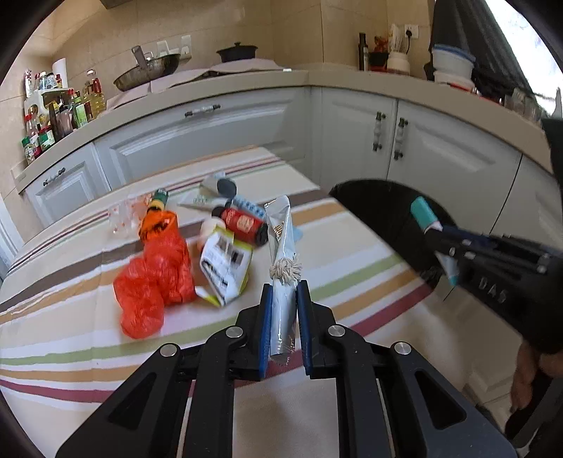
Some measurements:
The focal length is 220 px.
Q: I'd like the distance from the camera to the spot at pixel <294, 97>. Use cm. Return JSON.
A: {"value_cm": 69.2}
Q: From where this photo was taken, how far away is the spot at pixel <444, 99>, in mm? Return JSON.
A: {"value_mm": 283}
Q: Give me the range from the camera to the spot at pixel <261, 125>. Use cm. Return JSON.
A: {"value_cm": 71.2}
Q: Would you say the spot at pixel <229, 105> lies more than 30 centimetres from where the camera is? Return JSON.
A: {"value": true}
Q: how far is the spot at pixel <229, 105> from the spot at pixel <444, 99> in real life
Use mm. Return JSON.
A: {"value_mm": 632}
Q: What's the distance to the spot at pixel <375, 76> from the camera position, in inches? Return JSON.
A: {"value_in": 16.1}
